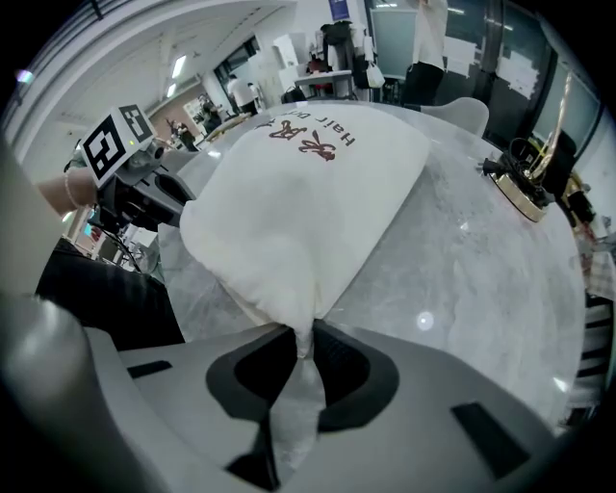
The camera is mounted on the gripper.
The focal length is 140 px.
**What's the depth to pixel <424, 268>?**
Pixel <424, 268> sits 108 millimeters from the camera.

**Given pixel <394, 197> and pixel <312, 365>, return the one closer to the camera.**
Of pixel <312, 365> and pixel <394, 197>, the one nearer the lens is pixel <312, 365>.

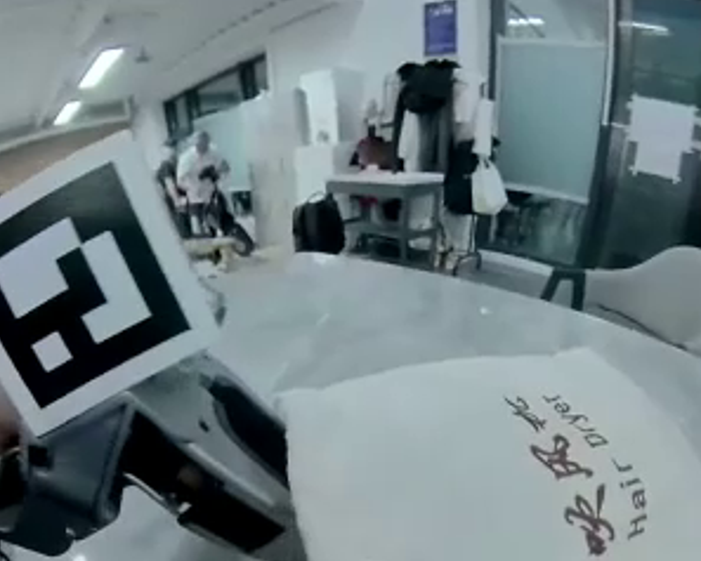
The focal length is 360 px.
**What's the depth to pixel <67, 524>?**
Pixel <67, 524> sits 95 millimeters from the camera.

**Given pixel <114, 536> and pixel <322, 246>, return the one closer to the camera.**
Of pixel <322, 246> and pixel <114, 536>, the one nearer the lens is pixel <114, 536>.

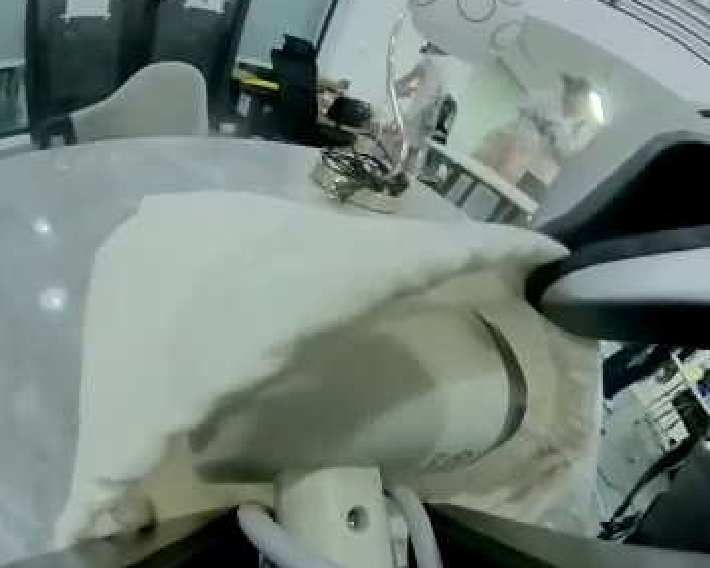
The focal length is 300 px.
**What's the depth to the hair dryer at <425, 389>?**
The hair dryer at <425, 389> sits 84 millimeters from the camera.

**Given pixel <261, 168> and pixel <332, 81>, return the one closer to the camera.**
Of pixel <332, 81> and pixel <261, 168>, the one nearer the lens is pixel <261, 168>.

